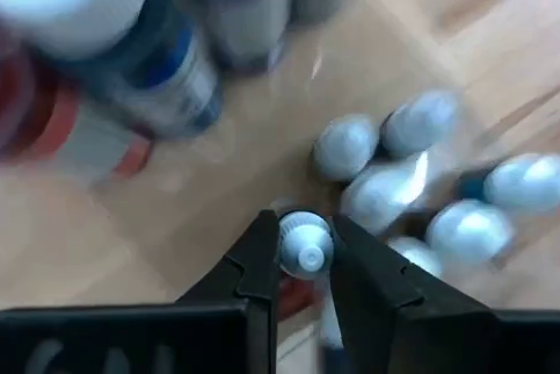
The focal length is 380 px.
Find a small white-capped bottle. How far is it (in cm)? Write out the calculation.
Pixel: (471, 230)
Endpoints: (440, 254), (500, 210)
Span in the image = √((500 − 440)² + (254 − 210)²) = 74 px
Actual span ≈ 2.2 cm
Distance = focal length × actual span / span in the image = 380 × 2.2 / 74 = 11.3 cm
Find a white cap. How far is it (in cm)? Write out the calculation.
Pixel: (344, 146)
Endpoints: (325, 131), (367, 163)
Span in the image = √((367 − 325)² + (163 − 131)²) = 53 px
Actual span ≈ 1.7 cm
Distance = focal length × actual span / span in the image = 380 × 1.7 / 53 = 12.2 cm
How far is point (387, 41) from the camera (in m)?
0.17
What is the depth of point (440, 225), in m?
0.12
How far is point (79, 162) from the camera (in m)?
0.11
